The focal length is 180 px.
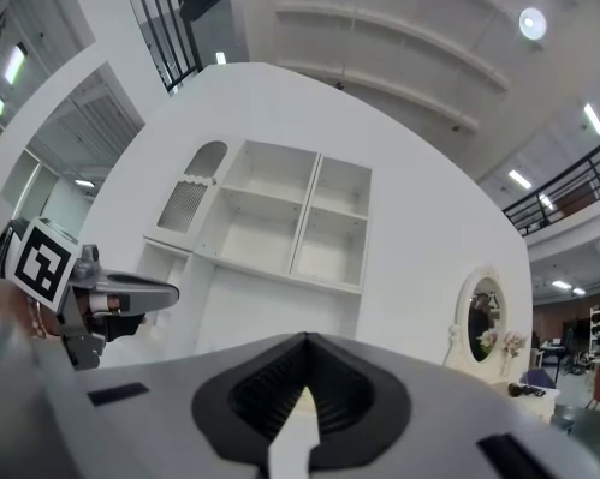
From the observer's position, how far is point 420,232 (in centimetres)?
100.5

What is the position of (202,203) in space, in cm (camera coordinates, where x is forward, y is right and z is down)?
(73.2, -42.1, -15.6)

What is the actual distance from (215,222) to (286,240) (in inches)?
14.35

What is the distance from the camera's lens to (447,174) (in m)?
1.208

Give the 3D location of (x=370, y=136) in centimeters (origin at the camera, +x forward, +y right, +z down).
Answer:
(126.5, 55.2, -82.4)

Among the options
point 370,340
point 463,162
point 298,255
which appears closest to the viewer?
point 298,255

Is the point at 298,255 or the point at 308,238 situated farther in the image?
the point at 308,238

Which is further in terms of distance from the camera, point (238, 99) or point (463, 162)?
point (463, 162)

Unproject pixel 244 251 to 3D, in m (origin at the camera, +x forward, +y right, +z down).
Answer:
(0.930, -0.289, 0.062)

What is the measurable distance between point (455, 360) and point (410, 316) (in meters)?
0.429

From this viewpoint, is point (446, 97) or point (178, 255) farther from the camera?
point (446, 97)

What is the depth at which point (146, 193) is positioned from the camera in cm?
99.9

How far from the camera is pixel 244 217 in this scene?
3.240 ft

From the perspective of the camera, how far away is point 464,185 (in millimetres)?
1193

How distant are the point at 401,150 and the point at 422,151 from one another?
24.4 cm

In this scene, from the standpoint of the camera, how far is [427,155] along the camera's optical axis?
1.262m

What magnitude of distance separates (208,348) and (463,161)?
246.85 inches

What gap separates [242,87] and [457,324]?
101.66 inches

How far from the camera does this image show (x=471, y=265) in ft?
3.128

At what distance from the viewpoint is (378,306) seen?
85.3 cm

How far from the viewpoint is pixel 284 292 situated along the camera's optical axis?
2.877 feet

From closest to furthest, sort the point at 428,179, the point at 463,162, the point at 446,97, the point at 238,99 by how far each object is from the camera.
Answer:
the point at 428,179
the point at 238,99
the point at 446,97
the point at 463,162

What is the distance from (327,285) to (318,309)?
0.886ft
